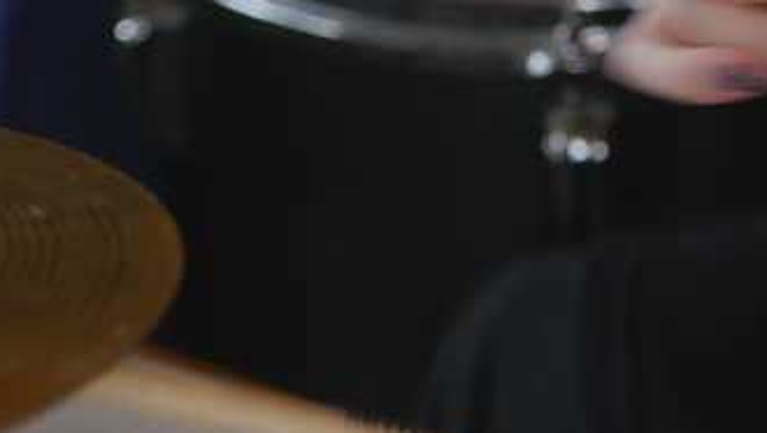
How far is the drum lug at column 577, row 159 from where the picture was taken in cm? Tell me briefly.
The depth is 99.8 cm.
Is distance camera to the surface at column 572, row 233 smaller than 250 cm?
Yes.
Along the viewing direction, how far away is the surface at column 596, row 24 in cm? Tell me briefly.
It's about 98.8 cm away.
